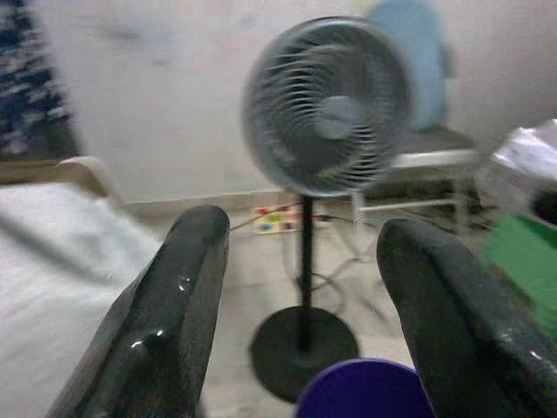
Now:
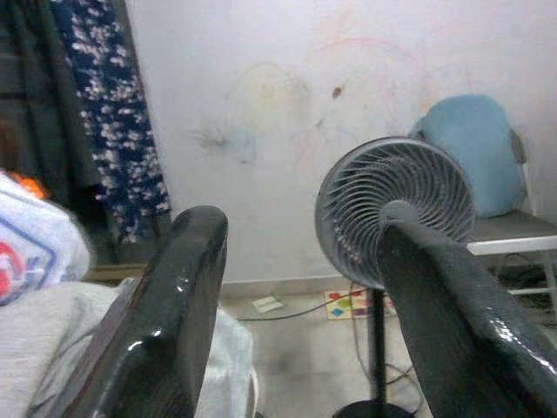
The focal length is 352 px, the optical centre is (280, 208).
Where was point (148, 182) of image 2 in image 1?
[32, 79]
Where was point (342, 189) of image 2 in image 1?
[274, 80]
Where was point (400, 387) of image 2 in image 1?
[324, 293]
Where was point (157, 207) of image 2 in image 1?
[48, 114]
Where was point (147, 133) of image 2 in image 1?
[19, 10]
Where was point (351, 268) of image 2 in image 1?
[284, 173]
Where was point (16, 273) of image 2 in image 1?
out of view
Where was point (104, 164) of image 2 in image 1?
out of view
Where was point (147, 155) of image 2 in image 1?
[25, 41]
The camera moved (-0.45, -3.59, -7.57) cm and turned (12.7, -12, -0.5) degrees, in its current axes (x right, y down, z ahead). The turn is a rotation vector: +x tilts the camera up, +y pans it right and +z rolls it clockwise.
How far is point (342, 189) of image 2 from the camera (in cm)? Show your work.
Same point in image 1: (274, 80)
Lens distortion: small
Without the rotation = (274, 80) rotated by (-12.7, 12, 0.5) degrees = (348, 162)
Parallax in y = 162 - 189 = -27 px
Pixels from centre = 162 - 208 = -46 px
Depth = (focal length * move down - pixels from centre * move ahead) / parallax = (352 * (-3.59) - (-46) * (-7.57)) / (-27) = (-1263.68 - 348.22) / (-27) = -1611.9 / (-27) = 59.7 cm
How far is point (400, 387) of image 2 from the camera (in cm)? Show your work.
Same point in image 1: (324, 293)
Lens distortion: small
Without the rotation = (324, 293) rotated by (-12.7, 12, 0.5) degrees = (409, 390)
Parallax in x = 409 - 400 = 9 px, too small to triangulate
Estimated depth ≈ 108.2 cm
